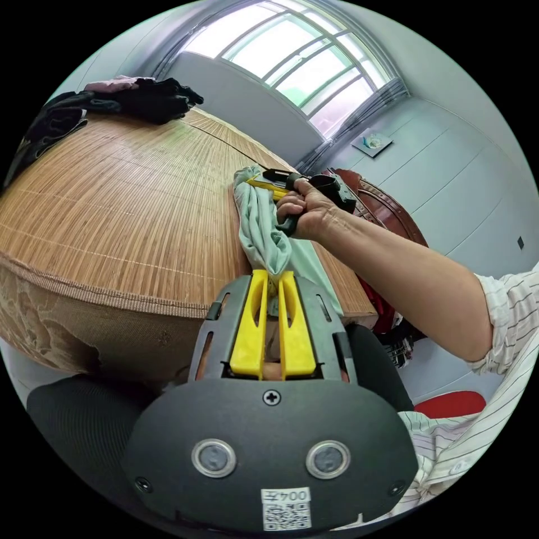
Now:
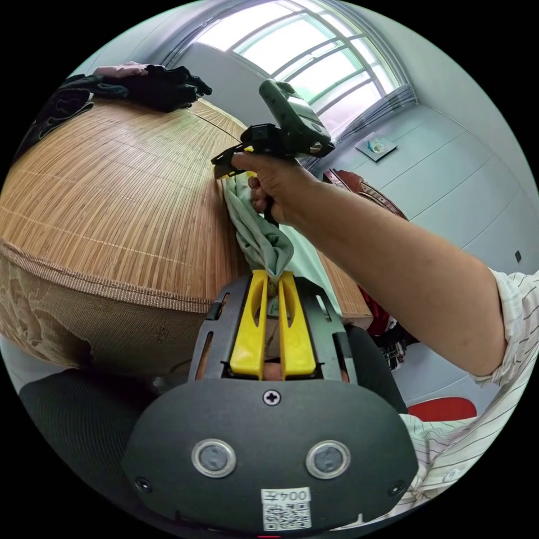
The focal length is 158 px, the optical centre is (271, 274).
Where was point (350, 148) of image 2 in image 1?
[346, 146]
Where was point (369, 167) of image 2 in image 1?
[366, 163]
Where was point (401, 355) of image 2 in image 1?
[409, 351]
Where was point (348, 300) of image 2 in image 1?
[350, 298]
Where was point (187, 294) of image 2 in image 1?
[186, 301]
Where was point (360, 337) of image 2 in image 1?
[364, 336]
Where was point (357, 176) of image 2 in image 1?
[355, 174]
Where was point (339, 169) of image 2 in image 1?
[337, 168]
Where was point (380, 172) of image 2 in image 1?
[378, 167]
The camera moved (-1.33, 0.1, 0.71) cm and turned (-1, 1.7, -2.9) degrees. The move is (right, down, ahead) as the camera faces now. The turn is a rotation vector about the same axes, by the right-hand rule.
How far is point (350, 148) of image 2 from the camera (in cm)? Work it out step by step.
In image 1: (346, 146)
Lens distortion: too large to triangulate
Depth by eye ≈ 220.6 cm
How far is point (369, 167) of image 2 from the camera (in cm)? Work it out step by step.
In image 1: (366, 163)
Lens distortion: too large to triangulate
Depth by eye ≈ 196.3 cm
